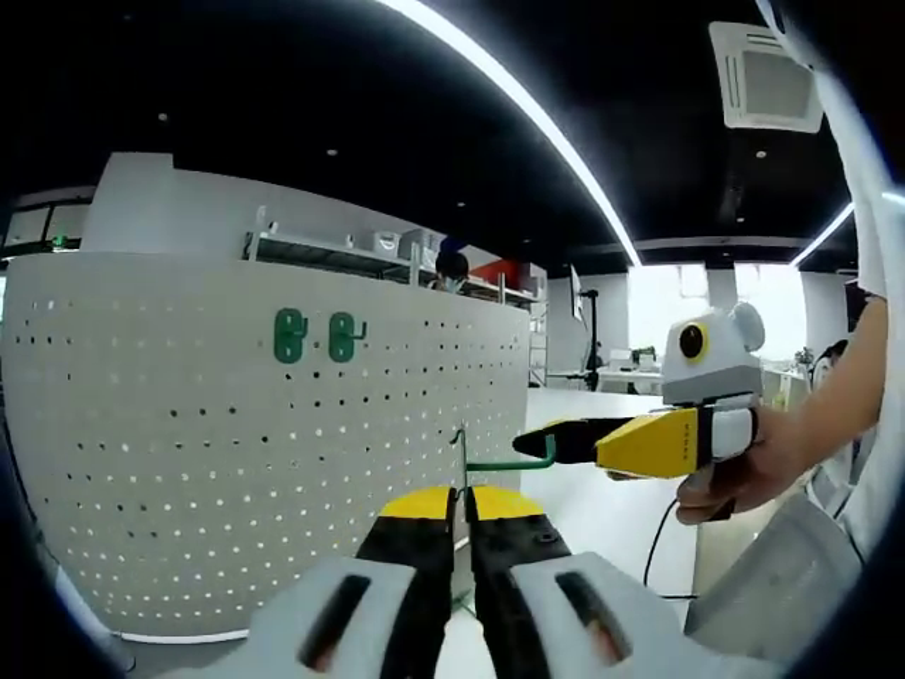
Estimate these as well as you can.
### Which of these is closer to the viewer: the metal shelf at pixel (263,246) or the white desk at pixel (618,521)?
The white desk.

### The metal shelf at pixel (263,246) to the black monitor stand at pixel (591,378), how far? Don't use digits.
Two hundred seventy-three centimetres.

